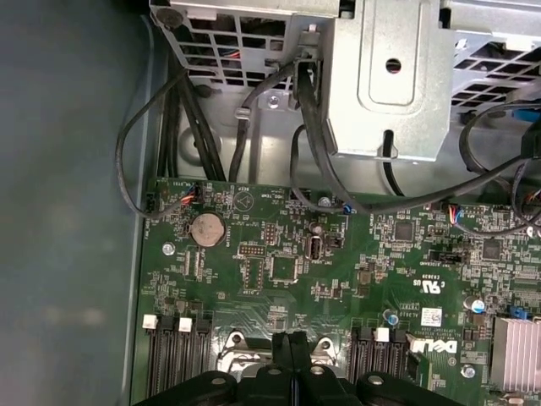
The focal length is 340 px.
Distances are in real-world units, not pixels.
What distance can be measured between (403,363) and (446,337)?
3.5 cm

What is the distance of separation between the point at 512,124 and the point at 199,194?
21.6cm

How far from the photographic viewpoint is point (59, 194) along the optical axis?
0.121 metres

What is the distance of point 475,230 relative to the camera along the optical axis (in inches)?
8.37

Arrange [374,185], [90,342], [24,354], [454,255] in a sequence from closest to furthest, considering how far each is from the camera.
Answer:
[24,354]
[90,342]
[454,255]
[374,185]

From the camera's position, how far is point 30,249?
0.351 ft

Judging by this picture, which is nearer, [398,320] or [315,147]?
[315,147]

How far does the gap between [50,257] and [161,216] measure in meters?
0.077

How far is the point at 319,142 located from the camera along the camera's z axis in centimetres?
14.0

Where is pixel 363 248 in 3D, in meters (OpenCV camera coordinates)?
(0.060, 0.026, 0.211)

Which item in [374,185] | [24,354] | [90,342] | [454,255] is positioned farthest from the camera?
[374,185]

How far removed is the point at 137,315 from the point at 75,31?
15.9 cm

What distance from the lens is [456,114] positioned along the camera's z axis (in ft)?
0.752

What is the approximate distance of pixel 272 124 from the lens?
0.224m

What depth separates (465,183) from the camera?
20.0 centimetres

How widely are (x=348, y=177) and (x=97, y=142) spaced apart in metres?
0.150

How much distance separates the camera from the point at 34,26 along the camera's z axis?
98mm

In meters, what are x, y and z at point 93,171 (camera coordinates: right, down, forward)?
(-0.076, -0.015, 0.145)

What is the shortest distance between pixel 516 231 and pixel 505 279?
3.2cm

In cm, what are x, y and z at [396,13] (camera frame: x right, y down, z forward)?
(5.0, -7.5, 12.9)

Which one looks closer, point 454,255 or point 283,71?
point 283,71

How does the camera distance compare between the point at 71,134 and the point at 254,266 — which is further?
the point at 254,266

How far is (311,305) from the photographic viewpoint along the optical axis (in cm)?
21.0
